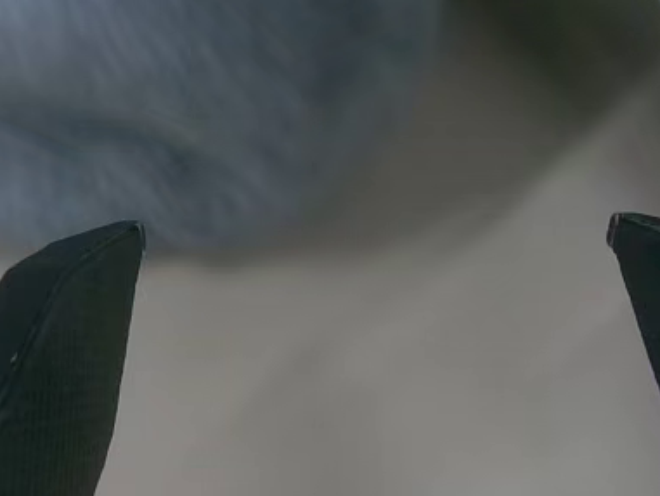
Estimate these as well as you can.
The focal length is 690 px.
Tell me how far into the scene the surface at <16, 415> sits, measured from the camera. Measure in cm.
6.3 centimetres
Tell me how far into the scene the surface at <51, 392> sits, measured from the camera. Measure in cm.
6.9 centimetres
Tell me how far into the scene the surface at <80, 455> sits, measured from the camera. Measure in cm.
7.7 centimetres
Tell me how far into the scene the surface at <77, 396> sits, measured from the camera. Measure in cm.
7.5 centimetres
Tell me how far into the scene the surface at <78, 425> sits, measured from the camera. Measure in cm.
7.6 centimetres
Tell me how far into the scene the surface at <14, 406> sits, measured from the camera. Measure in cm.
6.2 centimetres
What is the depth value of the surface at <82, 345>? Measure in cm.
7.7 centimetres
